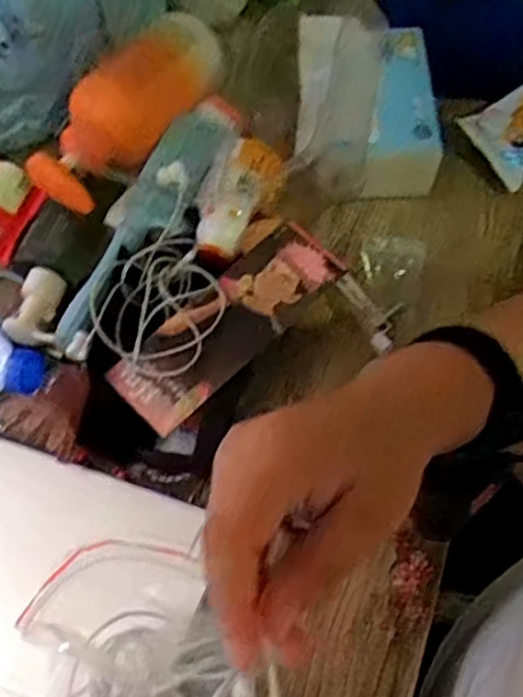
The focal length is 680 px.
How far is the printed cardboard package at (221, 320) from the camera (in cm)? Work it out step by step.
Opposite edges: (131, 408), (318, 241)
Physical size: about 17.8 cm
Size in the image = sqrt((318 - 131)^2 + (408 - 241)^2) = 251 px
Depth = focal length * physical size / size in the image = 680 * 17.8 / 251 = 48.2 cm
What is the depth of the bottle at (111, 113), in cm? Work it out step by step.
Opposite edges: (40, 190), (206, 25)
Physical size: about 18.6 cm
Size in the image = sqrt((206 - 40)^2 + (190 - 25)^2) = 234 px
Depth = focal length * physical size / size in the image = 680 * 18.6 / 234 = 54.1 cm
